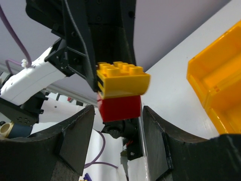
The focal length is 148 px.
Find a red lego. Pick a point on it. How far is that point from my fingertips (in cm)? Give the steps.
Where the fingertips would meet: pixel (117, 108), depth: about 14.9 cm
Red lego: pixel (119, 107), depth: about 11.6 cm
Ahead = object depth - fingertip depth = 11.6 - 14.9 = -3.3 cm
Right of the fingertips: about 0.3 cm
Down from the fingertips: about -0.4 cm
Distance = sqrt(ahead^2 + right^2 + down^2) = sqrt((-3.3)^2 + 0.3^2 + (-0.4)^2) = 3.3 cm
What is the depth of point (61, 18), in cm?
23.0
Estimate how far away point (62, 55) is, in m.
0.278
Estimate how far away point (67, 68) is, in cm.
29.8
